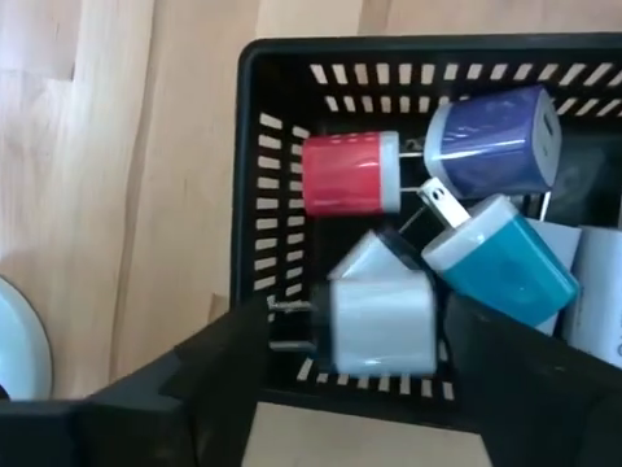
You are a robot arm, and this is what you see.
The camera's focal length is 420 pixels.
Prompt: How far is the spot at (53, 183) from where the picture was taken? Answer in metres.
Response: ~0.21 metres

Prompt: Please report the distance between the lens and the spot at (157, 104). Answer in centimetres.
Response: ~20 centimetres

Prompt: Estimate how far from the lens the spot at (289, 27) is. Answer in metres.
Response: ~0.18 metres

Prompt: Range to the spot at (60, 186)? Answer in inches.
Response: ~8 inches

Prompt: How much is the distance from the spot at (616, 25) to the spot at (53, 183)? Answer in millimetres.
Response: ~256 millimetres

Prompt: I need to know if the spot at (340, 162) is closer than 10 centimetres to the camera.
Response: No

